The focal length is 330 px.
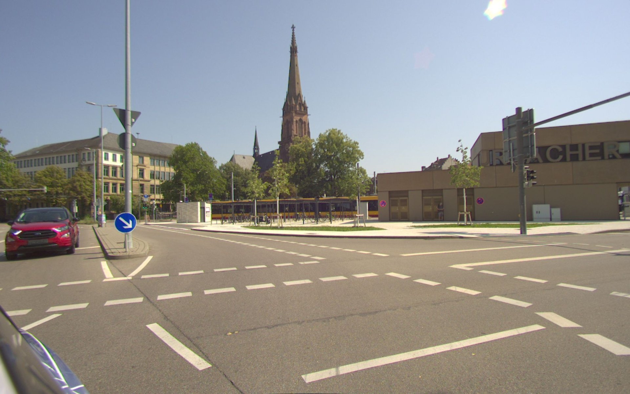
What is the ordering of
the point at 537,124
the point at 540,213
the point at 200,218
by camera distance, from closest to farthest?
the point at 537,124
the point at 540,213
the point at 200,218

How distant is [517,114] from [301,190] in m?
64.2

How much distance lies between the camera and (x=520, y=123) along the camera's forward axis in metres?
16.3

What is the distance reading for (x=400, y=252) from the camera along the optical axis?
31.3 ft

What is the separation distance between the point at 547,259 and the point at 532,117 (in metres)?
10.9

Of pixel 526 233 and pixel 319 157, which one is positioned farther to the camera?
pixel 319 157

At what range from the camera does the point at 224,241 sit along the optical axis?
14.0m

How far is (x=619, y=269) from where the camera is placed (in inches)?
262

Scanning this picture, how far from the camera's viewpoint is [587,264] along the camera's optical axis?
714 centimetres

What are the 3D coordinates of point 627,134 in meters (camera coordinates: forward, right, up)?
(24.94, 24.16, 4.55)

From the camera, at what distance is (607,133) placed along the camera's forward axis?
25391 mm

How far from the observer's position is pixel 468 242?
12205mm

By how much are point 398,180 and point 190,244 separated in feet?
74.1

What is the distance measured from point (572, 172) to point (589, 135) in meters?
3.05

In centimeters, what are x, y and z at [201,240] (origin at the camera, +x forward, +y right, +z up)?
(1499, -498, -196)

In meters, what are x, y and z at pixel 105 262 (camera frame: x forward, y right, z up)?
(8.68, -5.43, -1.71)

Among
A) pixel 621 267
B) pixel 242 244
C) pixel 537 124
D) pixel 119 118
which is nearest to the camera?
pixel 621 267

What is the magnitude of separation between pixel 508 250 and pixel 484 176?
2127cm

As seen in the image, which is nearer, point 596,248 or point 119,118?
point 596,248

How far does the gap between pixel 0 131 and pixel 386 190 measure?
56314 millimetres

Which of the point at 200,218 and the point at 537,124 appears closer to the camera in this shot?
the point at 537,124

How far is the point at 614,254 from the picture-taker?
8.58 m

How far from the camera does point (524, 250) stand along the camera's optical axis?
9.59m
